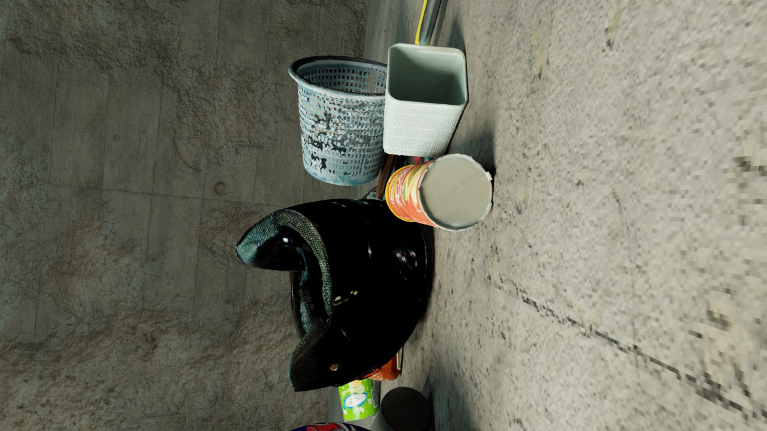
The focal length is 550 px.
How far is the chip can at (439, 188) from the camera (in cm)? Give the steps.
Opposite edges: (385, 193), (493, 194)
Physical size parallel to the image plane ≈ 11.5 cm
Size in pixels = √((493 − 385)² + (194 − 193)²) = 108 px
Distance from the camera = focal length × physical size ÷ size in pixels = 550 × 11.5 ÷ 108 = 58.6 cm
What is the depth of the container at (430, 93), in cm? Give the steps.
Opposite edges: (425, 45), (425, 157)
Physical size parallel to the image plane ≈ 13.5 cm
Size in pixels = 157 − 45 = 112 px
Distance from the camera = focal length × physical size ÷ size in pixels = 550 × 13.5 ÷ 112 = 66.3 cm
